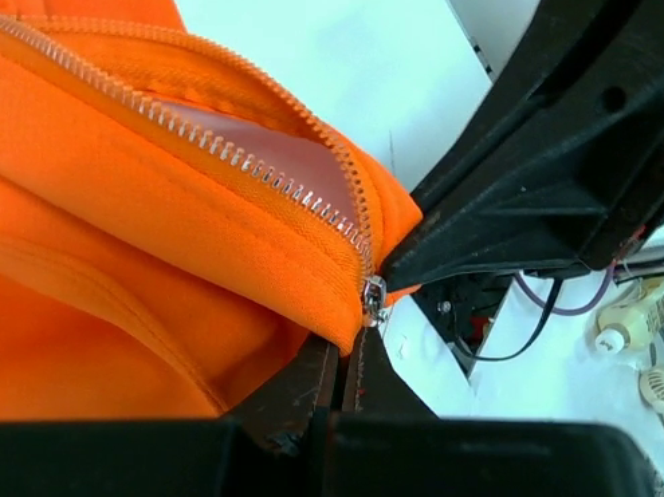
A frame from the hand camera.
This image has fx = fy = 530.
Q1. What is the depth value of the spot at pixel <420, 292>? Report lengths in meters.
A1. 0.453 m

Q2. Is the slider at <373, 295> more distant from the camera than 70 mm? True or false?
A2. True

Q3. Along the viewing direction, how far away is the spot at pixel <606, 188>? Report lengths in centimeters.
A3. 16.8 cm

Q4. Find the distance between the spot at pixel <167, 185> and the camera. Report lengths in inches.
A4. 5.3 in

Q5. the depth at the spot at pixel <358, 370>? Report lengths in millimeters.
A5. 104 mm

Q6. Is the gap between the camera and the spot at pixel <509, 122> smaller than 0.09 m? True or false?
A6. False

